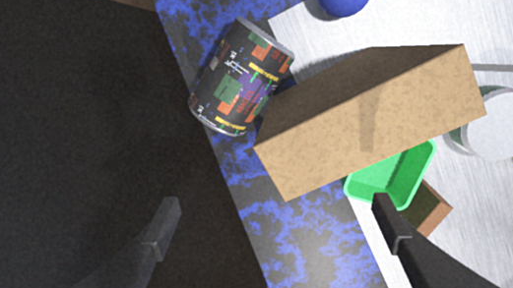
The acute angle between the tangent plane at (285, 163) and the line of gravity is 90°.
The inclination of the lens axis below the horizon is 68°.
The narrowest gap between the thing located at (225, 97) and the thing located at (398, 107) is 0.5 cm.
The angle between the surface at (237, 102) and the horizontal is 21°.
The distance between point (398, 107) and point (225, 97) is 16.3 cm.
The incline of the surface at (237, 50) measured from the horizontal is 21°.
